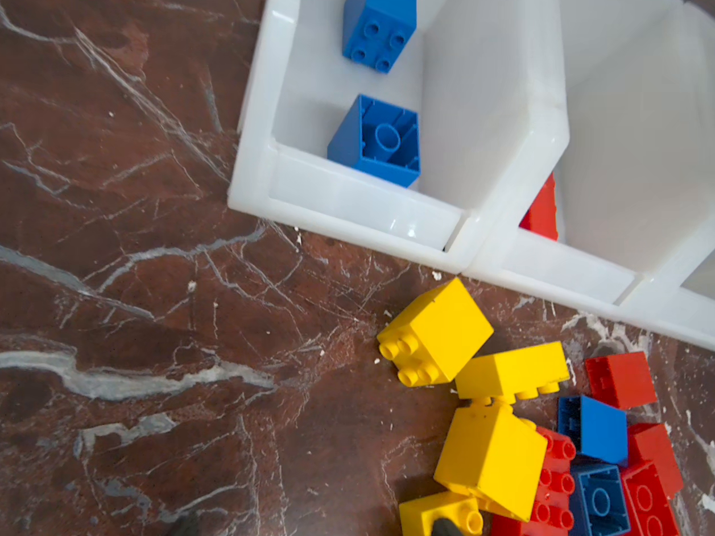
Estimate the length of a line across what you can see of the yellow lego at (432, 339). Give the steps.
Physical size ≈ 4.8 cm
Endpoints: (396, 366), (477, 307)
Size in the image = sqrt((477 - 396)^2 + (366 - 307)^2) = 100 px
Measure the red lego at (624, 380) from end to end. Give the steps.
Physical size ≈ 4.2 cm
Endpoints: (591, 387), (651, 376)
Size in the image = sqrt((651 - 591)^2 + (387 - 376)^2) = 61 px
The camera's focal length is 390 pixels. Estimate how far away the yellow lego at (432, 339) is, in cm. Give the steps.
Depth = focal length * physical size / size in the image = 390 * 4.8 / 100 = 18.7 cm
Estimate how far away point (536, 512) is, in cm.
18.9
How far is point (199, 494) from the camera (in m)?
0.159
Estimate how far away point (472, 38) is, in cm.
20.8
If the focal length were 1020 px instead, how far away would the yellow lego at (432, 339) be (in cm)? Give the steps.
Depth = focal length * physical size / size in the image = 1020 * 4.8 / 100 = 49.0 cm
